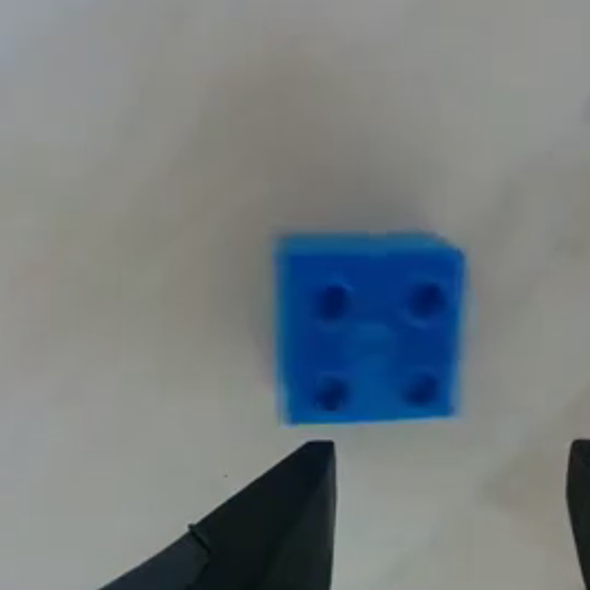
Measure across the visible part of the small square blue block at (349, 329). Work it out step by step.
Actual size ≈ 3.4 cm
Edge pixels: (275, 329), (462, 329)
Apparent size = 462 - 275 = 187 px
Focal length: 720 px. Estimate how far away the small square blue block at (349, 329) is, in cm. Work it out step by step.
Distance = focal length × actual size / apparent size = 720 × 3.4 / 187 = 13.1 cm
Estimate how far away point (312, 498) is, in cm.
8.5
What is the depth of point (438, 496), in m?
0.168
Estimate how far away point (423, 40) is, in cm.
13.1
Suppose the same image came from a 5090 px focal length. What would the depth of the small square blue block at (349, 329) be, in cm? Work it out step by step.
Distance = focal length × actual size / apparent size = 5090 × 3.4 / 187 = 92.5 cm
